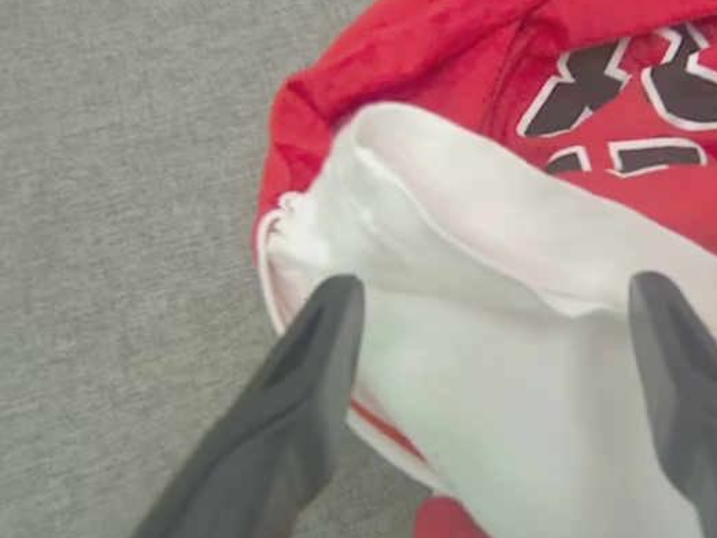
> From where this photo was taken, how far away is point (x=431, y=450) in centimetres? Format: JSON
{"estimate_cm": 12.9}
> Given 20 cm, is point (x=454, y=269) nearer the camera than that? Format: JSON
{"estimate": true}
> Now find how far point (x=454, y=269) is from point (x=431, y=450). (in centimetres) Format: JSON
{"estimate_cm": 3.8}
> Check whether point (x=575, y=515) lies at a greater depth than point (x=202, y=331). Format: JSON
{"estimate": false}
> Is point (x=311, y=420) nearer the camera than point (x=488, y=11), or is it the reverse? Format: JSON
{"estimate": "point (x=311, y=420)"}
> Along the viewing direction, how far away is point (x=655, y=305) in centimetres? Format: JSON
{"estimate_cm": 8.7}
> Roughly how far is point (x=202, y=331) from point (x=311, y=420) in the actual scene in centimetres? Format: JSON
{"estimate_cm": 9.8}
